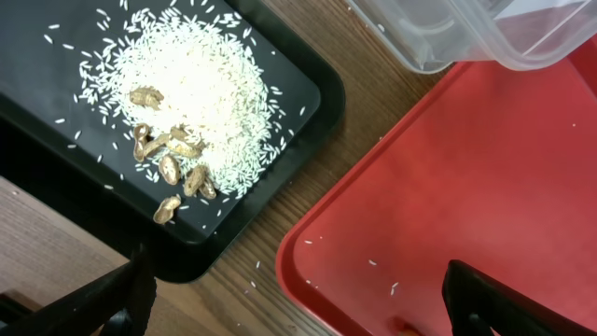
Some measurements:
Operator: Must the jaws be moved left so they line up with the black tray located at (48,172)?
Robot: yes
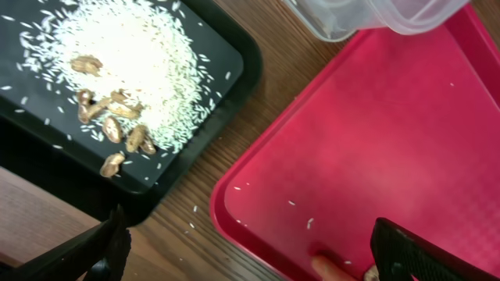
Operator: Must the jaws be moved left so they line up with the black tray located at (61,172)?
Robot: yes
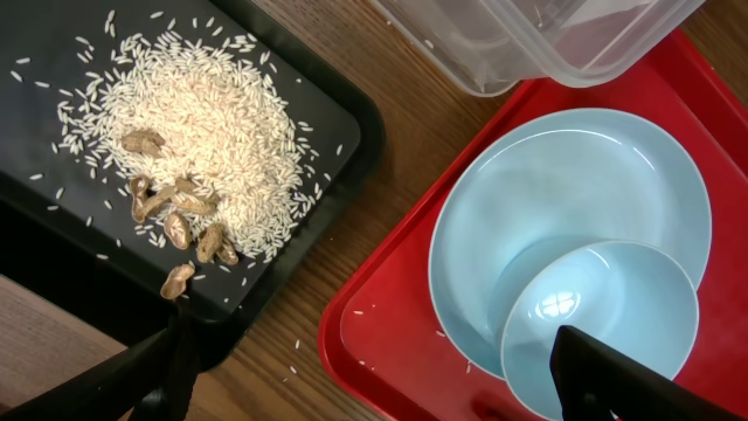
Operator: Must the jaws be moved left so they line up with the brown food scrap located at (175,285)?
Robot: yes
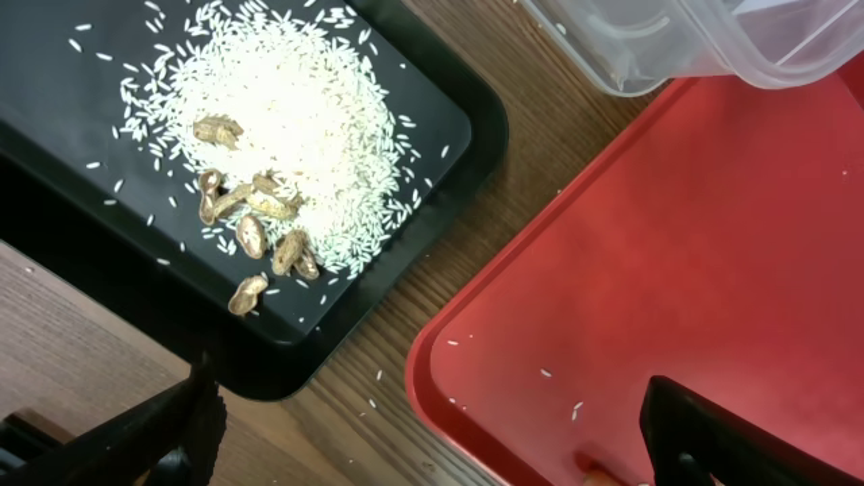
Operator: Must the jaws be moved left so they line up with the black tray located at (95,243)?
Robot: yes
